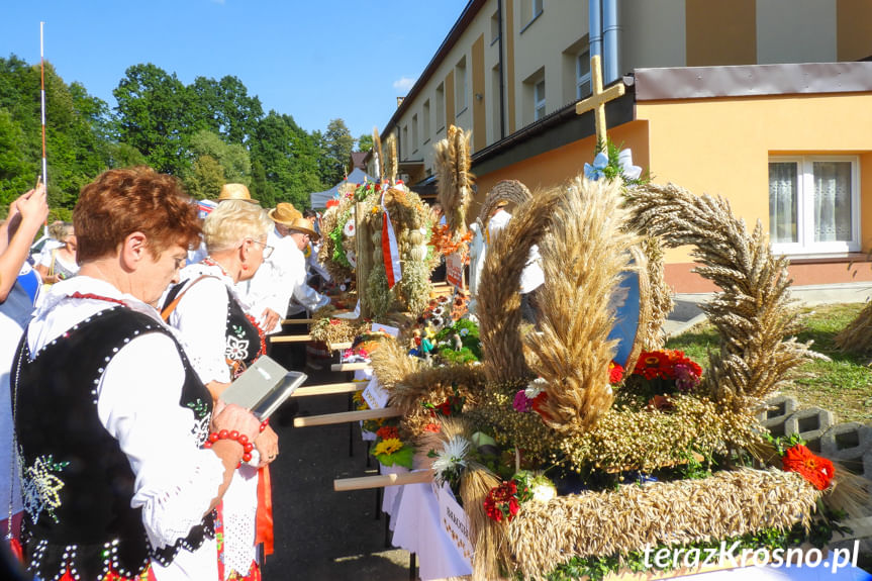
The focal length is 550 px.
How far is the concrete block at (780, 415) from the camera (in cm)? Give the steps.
Edge pixels: (791, 397), (772, 434)
Actual size ~ 21.8 cm
Apparent size = sqrt((791 - 772)**2 + (434 - 397)**2) = 42 px
Depth = focal length * actual size / apparent size = 550 * 21.8 / 42 = 285.5 cm
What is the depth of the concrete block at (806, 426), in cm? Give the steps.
Edge pixels: (790, 414), (825, 432)
Actual size ~ 19.7 cm
Apparent size = sqrt((825 - 790)**2 + (432 - 414)**2) = 39 px
Depth = focal length * actual size / apparent size = 550 * 19.7 / 39 = 277.8 cm
